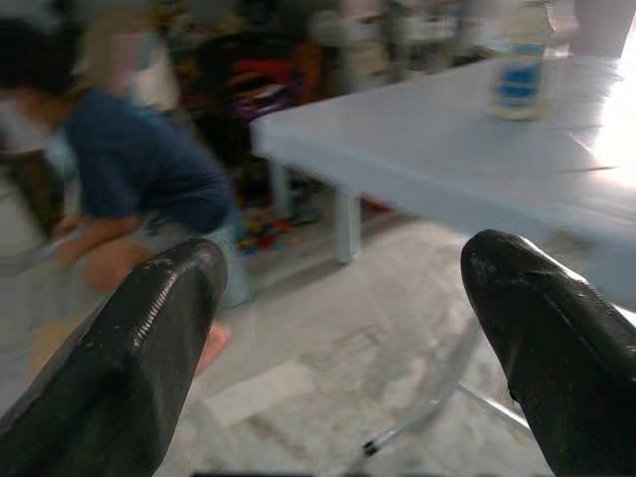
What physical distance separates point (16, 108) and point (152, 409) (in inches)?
42.99

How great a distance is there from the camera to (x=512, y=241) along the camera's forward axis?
0.085 m

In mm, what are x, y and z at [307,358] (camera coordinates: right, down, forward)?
(-39, 337, 1133)

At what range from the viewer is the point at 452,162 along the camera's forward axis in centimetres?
38.7

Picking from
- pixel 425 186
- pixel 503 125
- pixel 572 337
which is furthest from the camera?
pixel 503 125

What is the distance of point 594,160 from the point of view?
0.375 meters

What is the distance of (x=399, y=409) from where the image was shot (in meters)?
0.970

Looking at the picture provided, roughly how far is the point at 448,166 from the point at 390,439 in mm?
746

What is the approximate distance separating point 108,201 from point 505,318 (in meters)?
1.010

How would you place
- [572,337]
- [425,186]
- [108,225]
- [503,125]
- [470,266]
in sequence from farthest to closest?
[108,225], [503,125], [425,186], [470,266], [572,337]

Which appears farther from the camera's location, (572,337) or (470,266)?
(470,266)

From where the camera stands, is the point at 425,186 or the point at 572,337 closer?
the point at 572,337

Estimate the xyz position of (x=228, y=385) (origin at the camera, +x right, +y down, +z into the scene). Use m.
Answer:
(-0.251, 0.394, 1.082)

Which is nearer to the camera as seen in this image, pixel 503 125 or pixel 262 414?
pixel 503 125

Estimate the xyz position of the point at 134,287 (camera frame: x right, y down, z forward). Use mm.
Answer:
(-32, 8, 69)

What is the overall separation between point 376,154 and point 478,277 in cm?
33.8

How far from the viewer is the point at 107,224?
950 millimetres

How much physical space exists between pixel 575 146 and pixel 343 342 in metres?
0.882

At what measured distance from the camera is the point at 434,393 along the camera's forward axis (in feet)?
3.265

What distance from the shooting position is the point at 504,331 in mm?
83

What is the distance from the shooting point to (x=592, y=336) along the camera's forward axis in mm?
60

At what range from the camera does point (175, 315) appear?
7.1cm

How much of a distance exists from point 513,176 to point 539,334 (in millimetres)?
322
